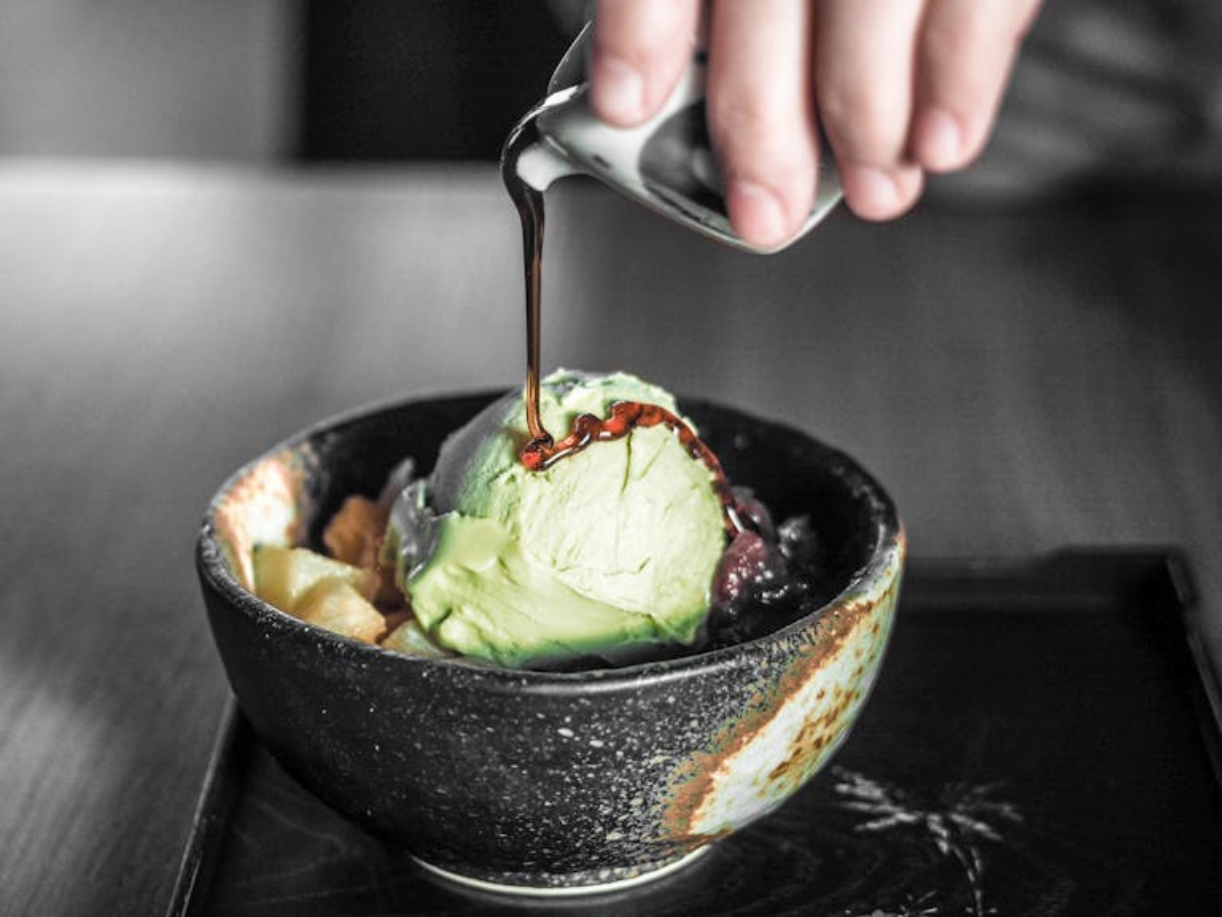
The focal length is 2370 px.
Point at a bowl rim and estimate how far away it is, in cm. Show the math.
Pixel: (559, 680)
Opposite edges: (196, 561), (898, 575)
Span in the image = sqrt((898 - 196)^2 + (575 - 561)^2) = 702 px
True span ≈ 13.0 cm
Depth = focal length * true span / span in the image = 2370 * 13.0 / 702 = 43.9 cm
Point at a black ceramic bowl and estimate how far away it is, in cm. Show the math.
Pixel: (551, 726)
Opposite edges: (226, 669), (871, 683)
Span in the image = sqrt((871 - 226)^2 + (683 - 669)^2) = 645 px
True span ≈ 11.7 cm
Depth = focal length * true span / span in the image = 2370 * 11.7 / 645 = 43.0 cm
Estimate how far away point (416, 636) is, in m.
0.457
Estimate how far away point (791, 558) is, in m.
0.487
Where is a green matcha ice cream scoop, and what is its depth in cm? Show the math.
Pixel: (560, 537)
Opposite edges: (398, 556), (723, 518)
Span in the image = sqrt((723 - 398)^2 + (556 - 518)^2) = 327 px
True span ≈ 6.4 cm
Depth = focal length * true span / span in the image = 2370 * 6.4 / 327 = 46.4 cm
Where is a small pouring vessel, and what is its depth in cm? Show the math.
Pixel: (642, 150)
Opposite edges: (527, 115), (829, 210)
Span in the image = sqrt((829 - 527)^2 + (210 - 115)^2) = 317 px
True span ≈ 5.7 cm
Depth = focal length * true span / span in the image = 2370 * 5.7 / 317 = 42.6 cm
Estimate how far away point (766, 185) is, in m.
0.398
